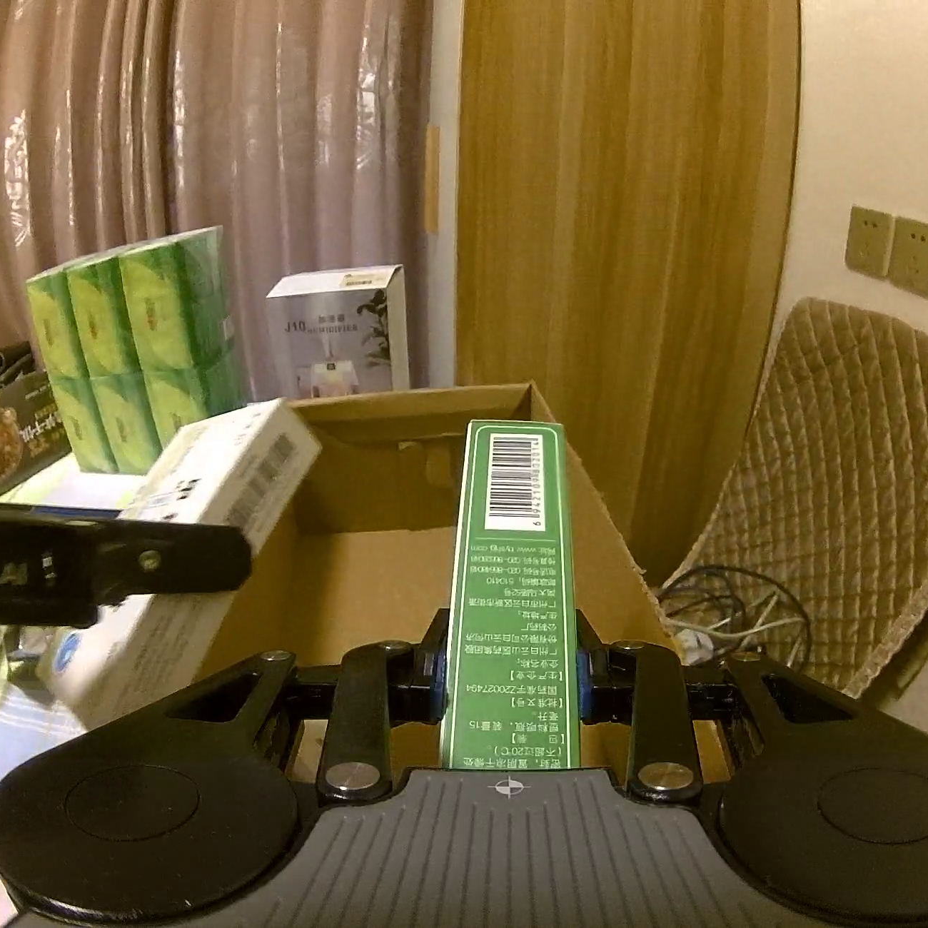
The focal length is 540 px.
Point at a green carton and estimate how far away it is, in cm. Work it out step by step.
Position in the image: (510, 571)
Opposite edges: (451, 595), (574, 596)
Span in the image = sqrt((574 - 451)^2 + (596 - 595)^2) = 123 px
Real span ≈ 2.7 cm
Depth = focal length * real span / span in the image = 540 * 2.7 / 123 = 11.9 cm
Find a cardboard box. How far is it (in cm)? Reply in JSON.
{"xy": [595, 553], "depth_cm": 28.0}
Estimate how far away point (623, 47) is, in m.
0.499
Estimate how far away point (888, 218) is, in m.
0.473
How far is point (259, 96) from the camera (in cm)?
102.5
